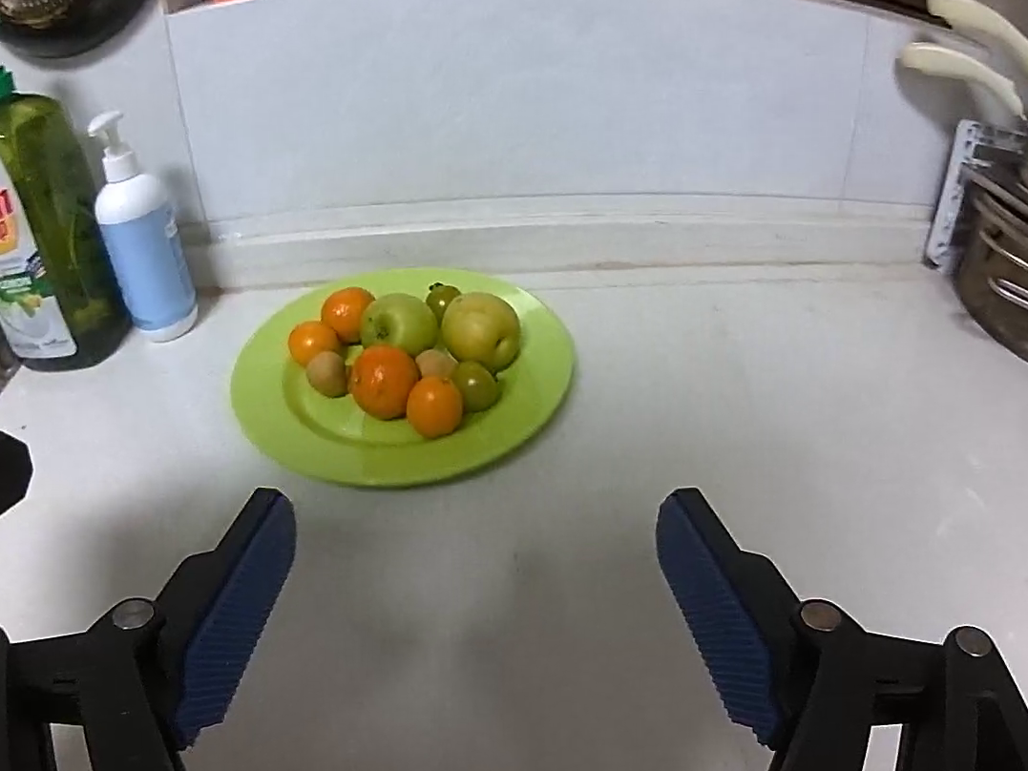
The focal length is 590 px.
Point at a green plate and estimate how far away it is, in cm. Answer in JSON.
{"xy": [316, 436], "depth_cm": 32.9}
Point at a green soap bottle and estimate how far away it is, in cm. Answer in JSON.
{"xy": [19, 177], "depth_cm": 31.3}
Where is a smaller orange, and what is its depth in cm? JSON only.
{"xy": [311, 337], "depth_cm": 37.5}
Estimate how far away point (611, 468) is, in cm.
31.5
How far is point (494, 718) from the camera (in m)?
0.20
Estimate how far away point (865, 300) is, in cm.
44.5
